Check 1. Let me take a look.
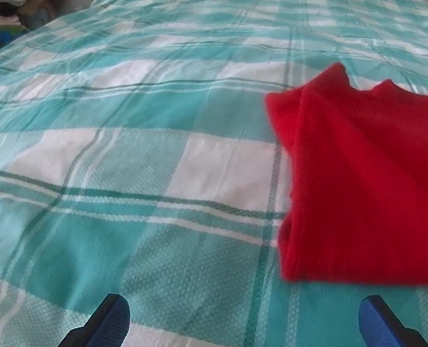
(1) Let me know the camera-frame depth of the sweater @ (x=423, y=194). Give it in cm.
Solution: 17.3 centimetres
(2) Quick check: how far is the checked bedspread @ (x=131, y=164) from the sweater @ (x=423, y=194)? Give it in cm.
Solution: 22.8 centimetres
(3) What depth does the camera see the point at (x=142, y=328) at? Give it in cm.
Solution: 13.3 centimetres
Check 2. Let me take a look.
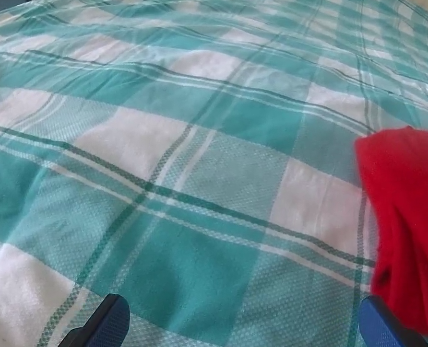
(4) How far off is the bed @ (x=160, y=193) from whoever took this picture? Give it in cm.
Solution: 21.4 centimetres
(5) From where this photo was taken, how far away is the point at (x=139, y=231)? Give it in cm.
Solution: 18.7 centimetres
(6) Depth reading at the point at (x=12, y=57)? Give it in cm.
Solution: 38.7 centimetres
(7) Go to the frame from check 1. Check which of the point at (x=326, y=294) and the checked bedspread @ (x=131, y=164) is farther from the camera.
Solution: The checked bedspread @ (x=131, y=164)
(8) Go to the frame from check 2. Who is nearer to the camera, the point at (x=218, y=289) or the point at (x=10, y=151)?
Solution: The point at (x=218, y=289)
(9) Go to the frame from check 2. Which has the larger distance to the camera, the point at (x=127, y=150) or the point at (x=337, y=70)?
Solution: The point at (x=337, y=70)
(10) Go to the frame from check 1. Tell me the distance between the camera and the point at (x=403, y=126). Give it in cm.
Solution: 24.9 centimetres
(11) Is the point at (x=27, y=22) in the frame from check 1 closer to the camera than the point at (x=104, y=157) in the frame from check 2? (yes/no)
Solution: No
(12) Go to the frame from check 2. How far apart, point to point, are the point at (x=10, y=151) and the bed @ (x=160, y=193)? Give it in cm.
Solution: 15.3 centimetres
